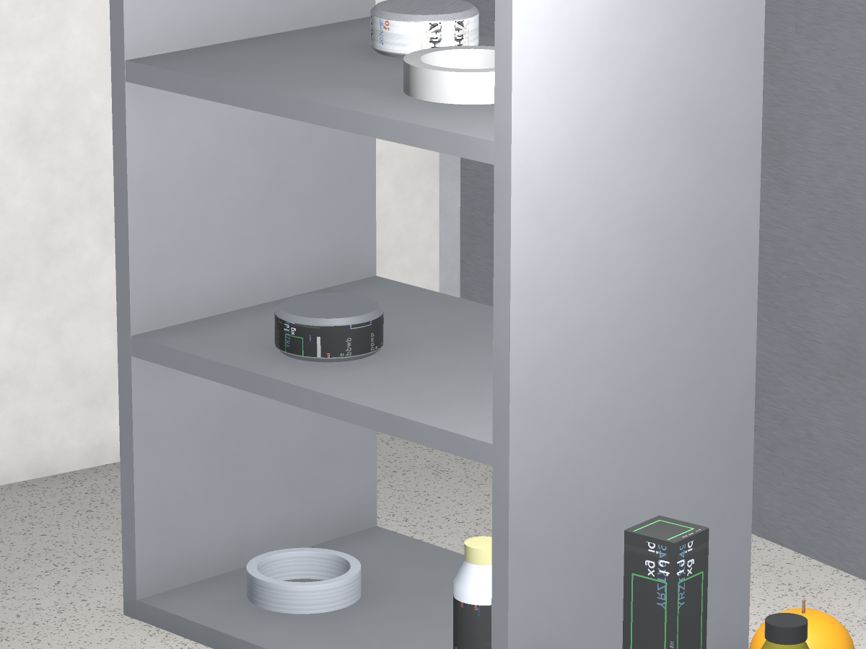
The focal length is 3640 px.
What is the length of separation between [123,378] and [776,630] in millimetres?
622

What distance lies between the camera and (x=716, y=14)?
2.66m

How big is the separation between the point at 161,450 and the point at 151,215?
195 mm

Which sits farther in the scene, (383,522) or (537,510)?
(383,522)

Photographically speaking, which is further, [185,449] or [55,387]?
[55,387]

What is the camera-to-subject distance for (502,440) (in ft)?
8.51

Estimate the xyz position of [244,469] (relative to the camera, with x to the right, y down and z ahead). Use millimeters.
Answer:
(-155, 119, 2993)

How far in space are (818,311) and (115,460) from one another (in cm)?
67.8

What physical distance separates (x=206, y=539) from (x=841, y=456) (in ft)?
1.83

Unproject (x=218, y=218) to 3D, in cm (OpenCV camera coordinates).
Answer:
(-17.2, -8.5, 291.9)

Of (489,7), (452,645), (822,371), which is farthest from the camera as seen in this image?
(489,7)

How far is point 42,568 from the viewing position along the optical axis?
306.1 centimetres

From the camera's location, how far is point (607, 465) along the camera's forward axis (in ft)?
8.76

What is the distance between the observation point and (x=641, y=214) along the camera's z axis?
264.2 cm

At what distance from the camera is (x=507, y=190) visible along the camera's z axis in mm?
2541

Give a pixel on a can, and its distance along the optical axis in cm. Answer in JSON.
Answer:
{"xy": [421, 25], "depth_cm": 281.1}

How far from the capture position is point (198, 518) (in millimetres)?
2967

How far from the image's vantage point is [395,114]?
8.623 feet
